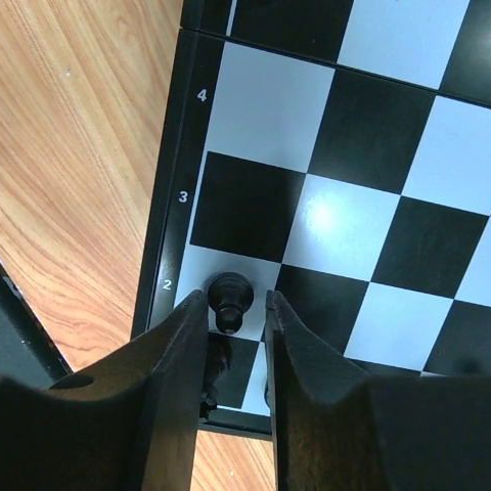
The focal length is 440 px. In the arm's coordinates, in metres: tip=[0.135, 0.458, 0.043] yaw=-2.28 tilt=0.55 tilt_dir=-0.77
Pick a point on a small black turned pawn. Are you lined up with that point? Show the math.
Small black turned pawn: pixel (230, 297)
Going straight down, the gripper lands at: (236, 300)
Gap right in the image ~ -0.002 m
Gap up in the image ~ 0.002 m
Image right, in the arm's axes = (cos(yaw), sin(yaw)) = (cos(-2.28), sin(-2.28)) = (-0.651, -0.759)
Image up, in the arm's axes = (-sin(yaw), cos(yaw)) = (0.759, -0.651)
Move = gap right * image right + gap up * image up = -0.002 * (-0.651, -0.759) + 0.002 * (0.759, -0.651) = (0.003, 0.000) m
Goal = tip + move = (0.135, 0.458) + (0.003, 0.000) = (0.138, 0.458) m
Length of the move = sqrt(0.003**2 + 0.000**2) = 0.003 m
Lined up (within 0.02 m)? 0.003 < 0.02, so yes
